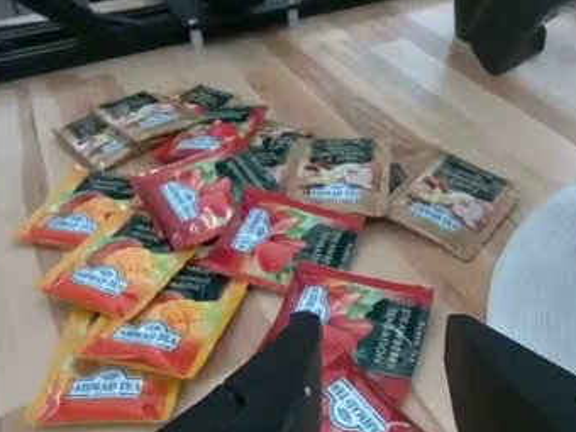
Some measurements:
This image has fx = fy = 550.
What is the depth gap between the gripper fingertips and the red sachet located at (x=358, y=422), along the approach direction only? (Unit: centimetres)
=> approximately 9.3 cm
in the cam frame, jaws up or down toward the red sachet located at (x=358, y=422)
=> down
